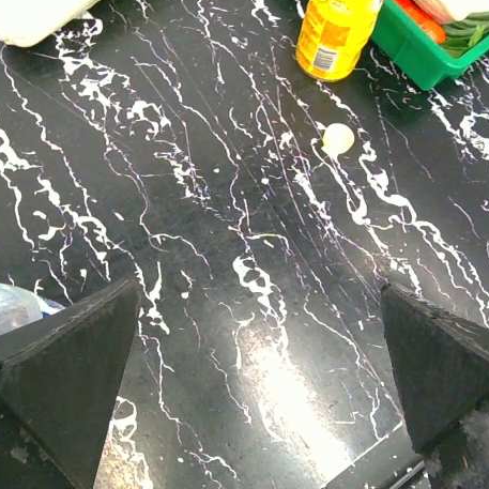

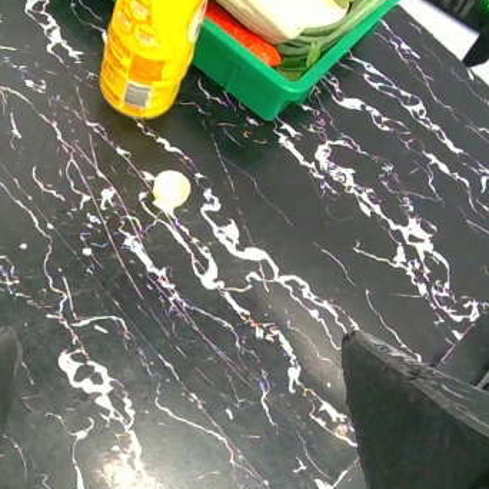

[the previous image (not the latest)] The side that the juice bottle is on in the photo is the right.
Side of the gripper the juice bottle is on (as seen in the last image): left
